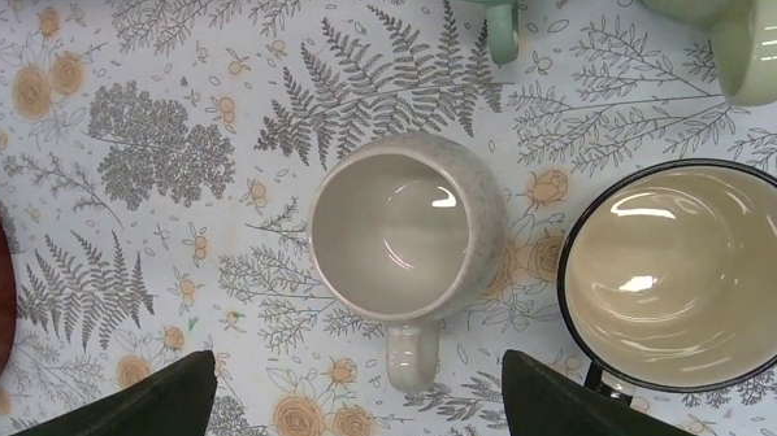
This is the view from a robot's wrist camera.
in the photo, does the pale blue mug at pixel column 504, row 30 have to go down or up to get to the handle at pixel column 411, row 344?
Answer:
down
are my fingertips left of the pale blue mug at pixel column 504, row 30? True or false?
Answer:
True
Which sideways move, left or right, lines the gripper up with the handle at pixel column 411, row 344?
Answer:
right
